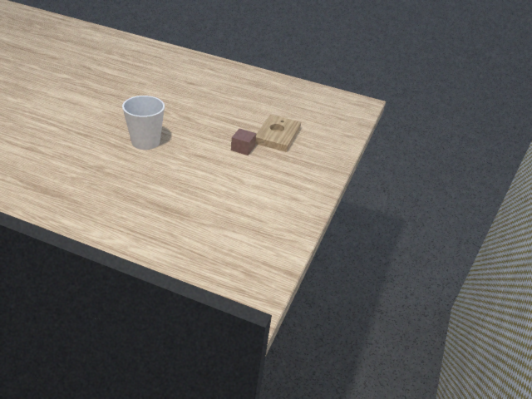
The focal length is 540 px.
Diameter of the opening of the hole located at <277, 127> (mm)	31
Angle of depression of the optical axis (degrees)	39
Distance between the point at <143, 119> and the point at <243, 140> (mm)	194
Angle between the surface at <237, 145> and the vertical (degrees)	0
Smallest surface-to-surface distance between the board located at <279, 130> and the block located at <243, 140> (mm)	8
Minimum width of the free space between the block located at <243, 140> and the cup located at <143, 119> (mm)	136
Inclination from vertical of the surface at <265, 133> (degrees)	89
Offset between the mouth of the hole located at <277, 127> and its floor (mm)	15
